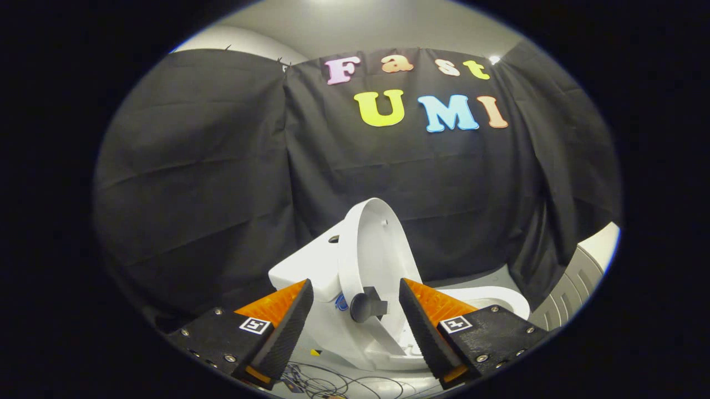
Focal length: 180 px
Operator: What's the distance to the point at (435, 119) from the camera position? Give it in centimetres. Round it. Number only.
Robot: 95
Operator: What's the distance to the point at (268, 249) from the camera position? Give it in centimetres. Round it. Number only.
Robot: 87
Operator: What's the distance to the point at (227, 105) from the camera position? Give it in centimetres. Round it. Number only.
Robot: 67
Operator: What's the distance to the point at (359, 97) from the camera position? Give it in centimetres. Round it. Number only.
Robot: 102
